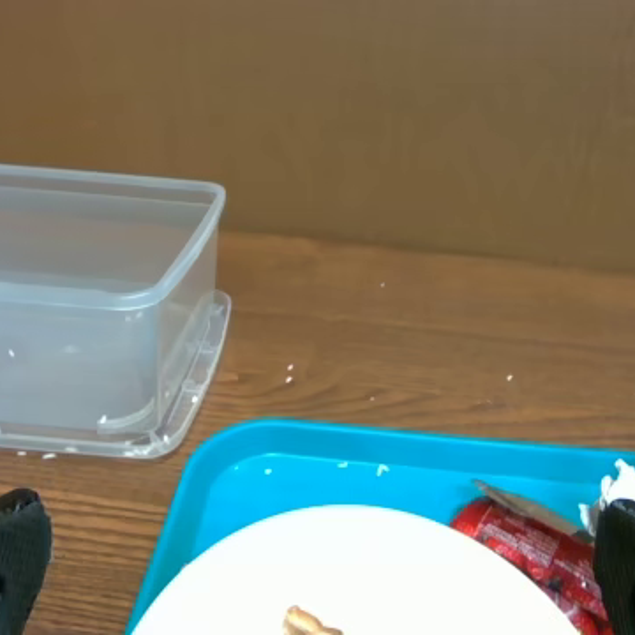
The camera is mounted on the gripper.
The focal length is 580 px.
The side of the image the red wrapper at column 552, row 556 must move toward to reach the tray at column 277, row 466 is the left.
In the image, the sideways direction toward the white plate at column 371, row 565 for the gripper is right.
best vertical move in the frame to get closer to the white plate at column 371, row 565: down
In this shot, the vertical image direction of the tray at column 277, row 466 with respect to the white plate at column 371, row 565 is up.
